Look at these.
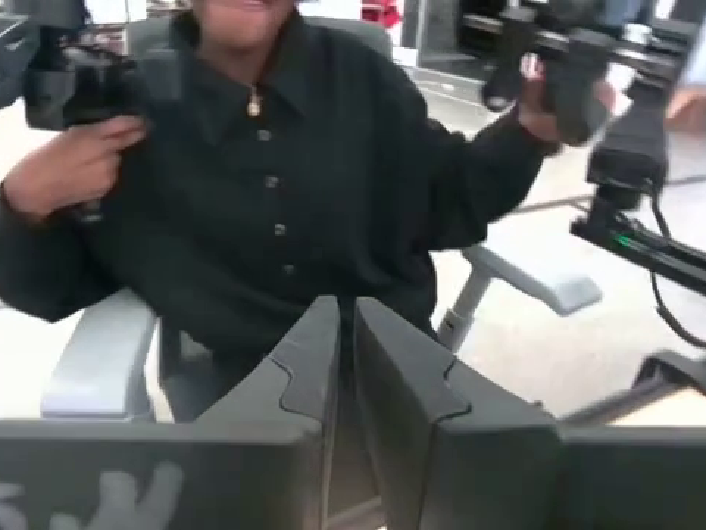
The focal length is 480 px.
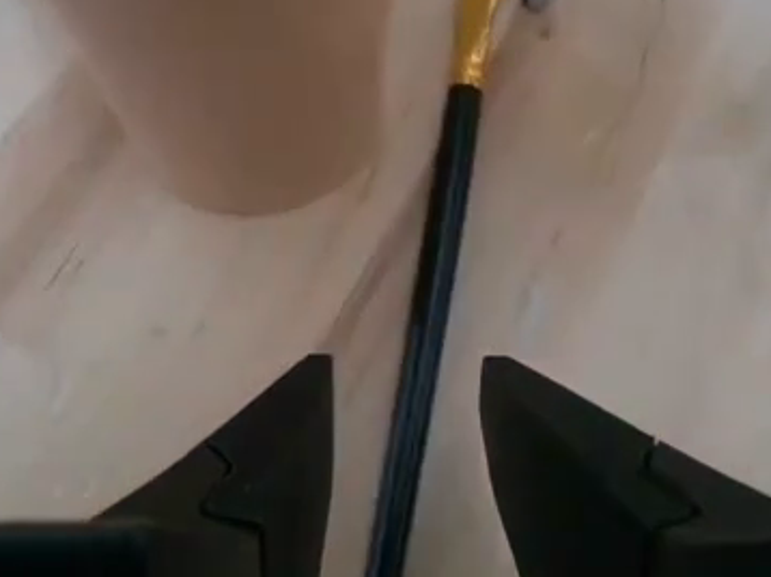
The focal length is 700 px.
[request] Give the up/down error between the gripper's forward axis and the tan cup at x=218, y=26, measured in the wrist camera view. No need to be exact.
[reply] 5 cm up
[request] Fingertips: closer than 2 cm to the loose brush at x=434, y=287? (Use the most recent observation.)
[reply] nope
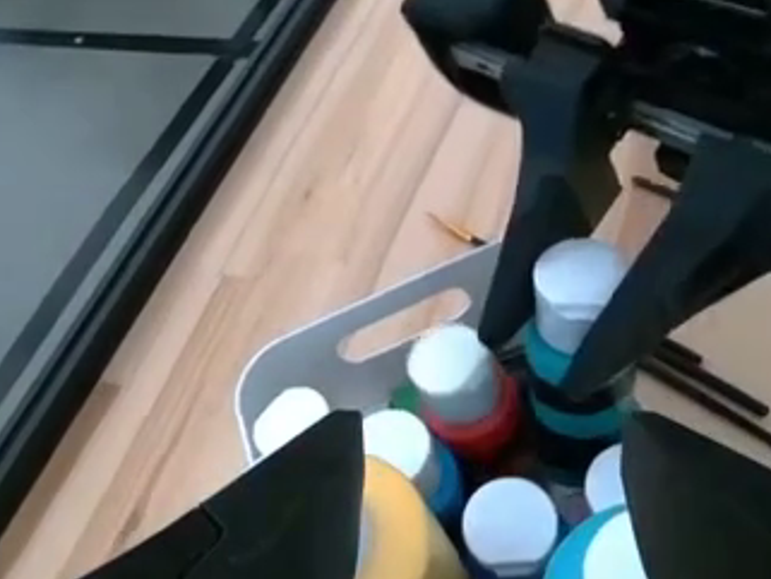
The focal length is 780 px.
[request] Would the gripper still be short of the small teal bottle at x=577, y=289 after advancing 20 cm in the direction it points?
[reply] nope
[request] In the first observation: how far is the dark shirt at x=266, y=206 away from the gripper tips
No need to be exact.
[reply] about 39 cm
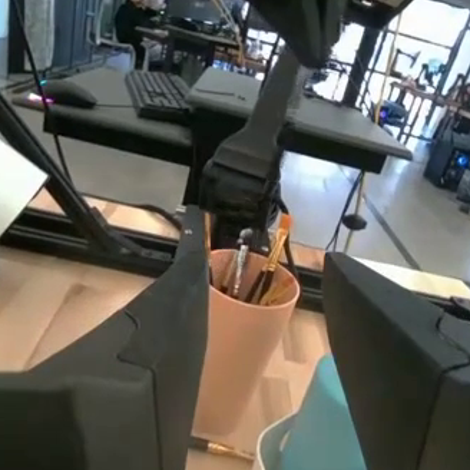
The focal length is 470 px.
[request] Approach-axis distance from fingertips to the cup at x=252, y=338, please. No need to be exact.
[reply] about 17 cm
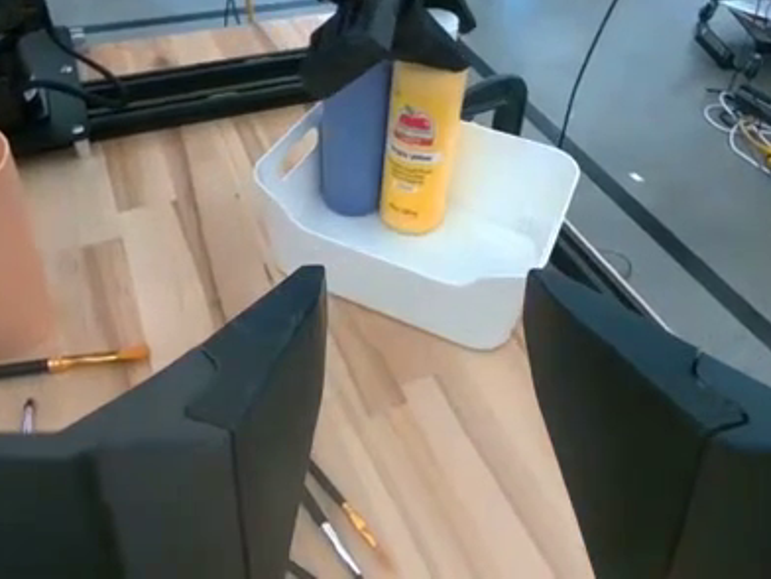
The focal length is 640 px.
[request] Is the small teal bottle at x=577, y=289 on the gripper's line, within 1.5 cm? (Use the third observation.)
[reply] nope
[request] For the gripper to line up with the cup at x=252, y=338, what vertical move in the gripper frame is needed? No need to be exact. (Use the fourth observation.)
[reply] 13 cm down
